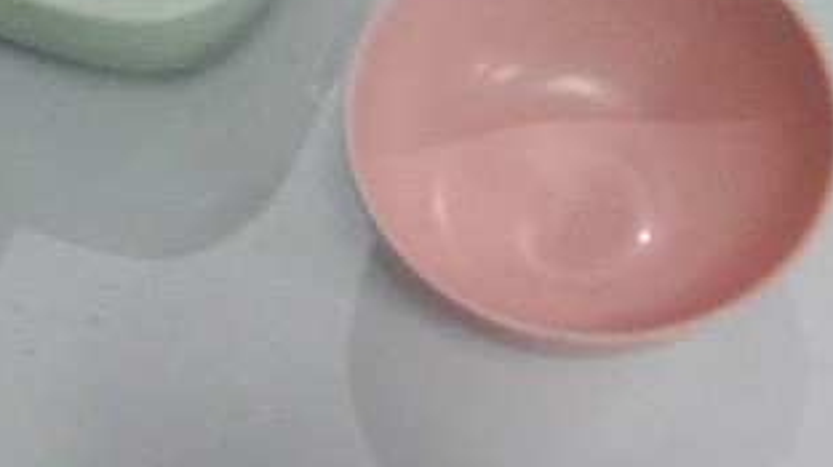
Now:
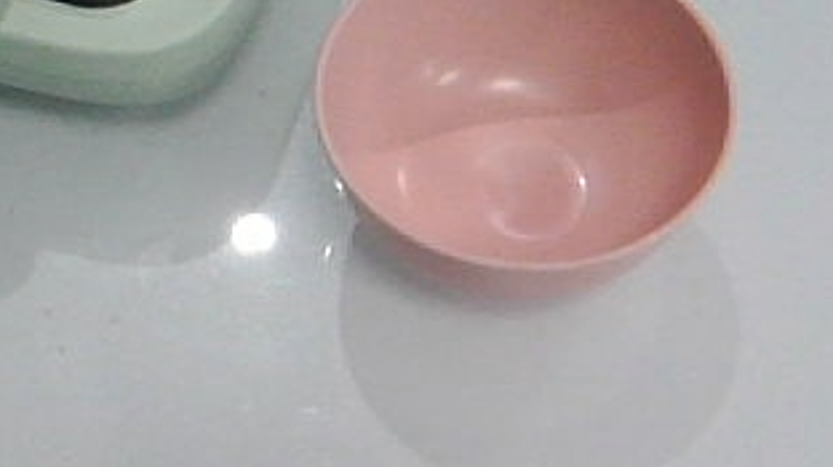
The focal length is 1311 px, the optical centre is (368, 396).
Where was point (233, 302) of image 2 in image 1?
[231, 314]
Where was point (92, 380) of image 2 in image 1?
[62, 393]
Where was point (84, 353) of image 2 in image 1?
[56, 360]
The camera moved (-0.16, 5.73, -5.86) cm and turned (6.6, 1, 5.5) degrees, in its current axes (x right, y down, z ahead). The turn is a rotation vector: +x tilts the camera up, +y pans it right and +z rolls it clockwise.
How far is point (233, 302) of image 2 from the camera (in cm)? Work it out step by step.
Same point in image 1: (231, 314)
Lens distortion: small
Corrected for the turn = (231, 314) rotated by (-6.6, -1, -5.5) degrees = (208, 480)
Disparity in y = 480 − 302 = 178 px
Pixels from centre = 480 − 396 = 84 px
Depth = (focal length × move down − pixels from centre × move ahead) ÷ disparity = (1311 × 5.73 − 84 × (-5.86)) ÷ 178 = (7512.03 − (-492.24)) ÷ 178 = 8004.27 ÷ 178 = 45.0 cm
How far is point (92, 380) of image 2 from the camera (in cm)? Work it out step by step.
Same point in image 1: (62, 393)
Lens distortion: small
Corrected for the turn = (62, 393) rotated by (-6.6, -1, -5.5) degrees = (44, 576)
Disparity in y = 576 − 380 = 196 px
Pixels from centre = 576 − 396 = 180 px
Depth = (focal length × move down − pixels from centre × move ahead) ÷ disparity = (1311 × 5.73 − 180 × (-5.86)) ÷ 196 = (7512.03 − (-1054.8)) ÷ 196 = 8566.83 ÷ 196 = 43.7 cm
